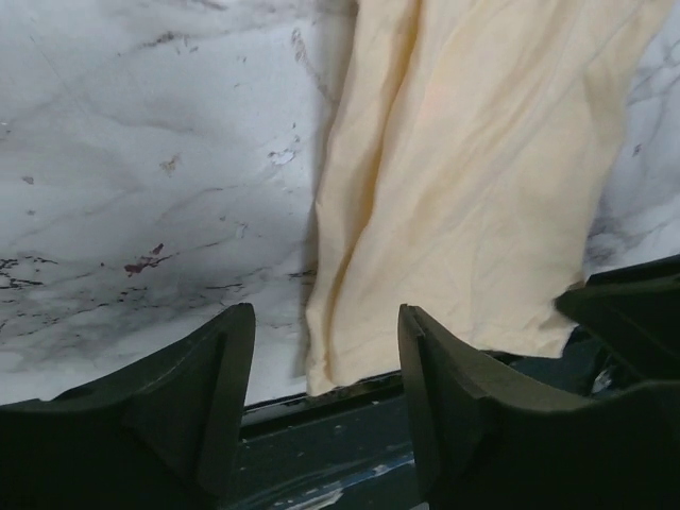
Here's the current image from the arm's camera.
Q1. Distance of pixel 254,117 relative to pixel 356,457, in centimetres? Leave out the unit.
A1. 21.0

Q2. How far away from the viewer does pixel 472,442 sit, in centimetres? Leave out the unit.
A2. 6.6

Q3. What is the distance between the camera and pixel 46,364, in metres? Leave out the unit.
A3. 0.137

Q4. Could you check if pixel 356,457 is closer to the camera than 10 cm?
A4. no

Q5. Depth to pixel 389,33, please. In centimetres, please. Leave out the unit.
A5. 14.4

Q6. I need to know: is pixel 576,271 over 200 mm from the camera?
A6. yes

